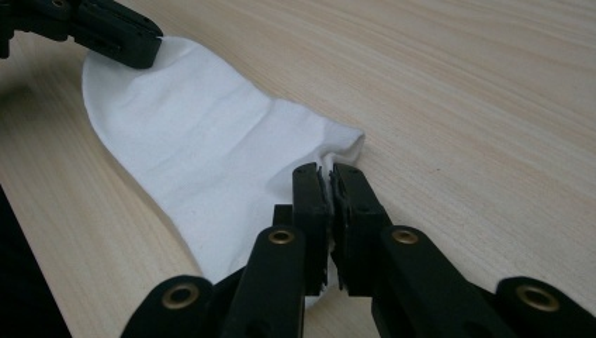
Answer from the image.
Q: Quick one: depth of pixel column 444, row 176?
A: Approximately 13.8 cm.
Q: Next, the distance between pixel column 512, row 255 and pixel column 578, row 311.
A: Approximately 7.6 cm.
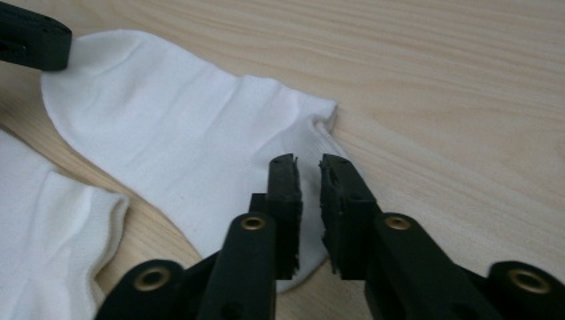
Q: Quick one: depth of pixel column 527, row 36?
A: Approximately 15.1 cm.
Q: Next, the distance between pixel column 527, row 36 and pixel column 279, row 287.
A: Approximately 17.6 cm.
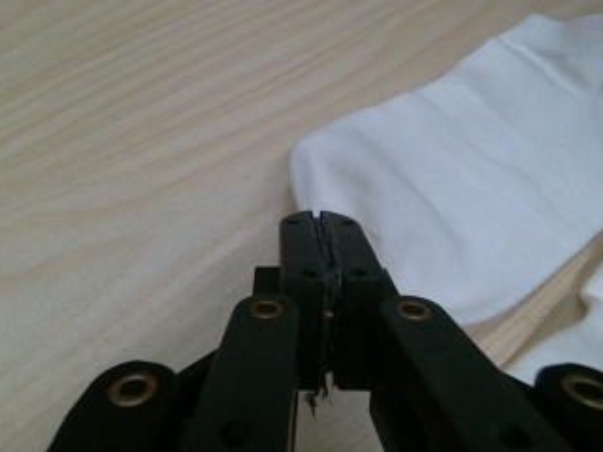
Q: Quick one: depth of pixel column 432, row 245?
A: Approximately 11.9 cm.
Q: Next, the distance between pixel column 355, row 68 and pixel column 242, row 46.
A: Approximately 4.8 cm.
